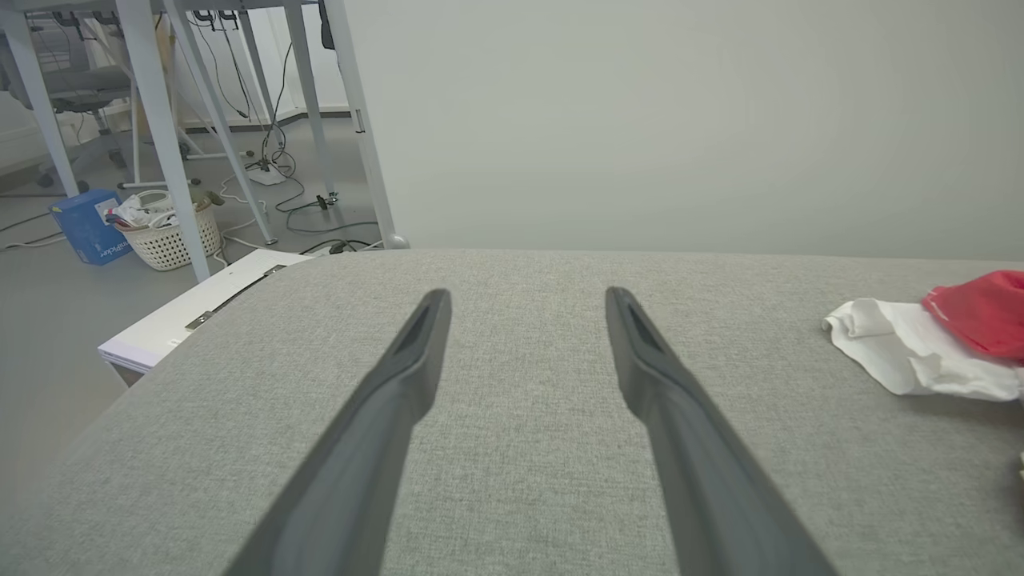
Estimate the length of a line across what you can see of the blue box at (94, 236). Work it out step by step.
Physical span ≈ 21.4 cm
Opposite edges: (80, 193), (104, 263)
Span in the image = √((104 − 80)² + (263 − 193)²) = 74 px
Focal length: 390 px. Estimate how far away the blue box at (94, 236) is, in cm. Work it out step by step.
Depth = focal length × physical span / span in the image = 390 × 21.4 / 74 = 112.8 cm
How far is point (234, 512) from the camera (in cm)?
18.6
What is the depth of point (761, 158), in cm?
51.8
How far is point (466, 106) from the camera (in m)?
0.55
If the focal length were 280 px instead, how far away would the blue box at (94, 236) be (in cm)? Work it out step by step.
Depth = focal length × physical span / span in the image = 280 × 21.4 / 74 = 81.0 cm
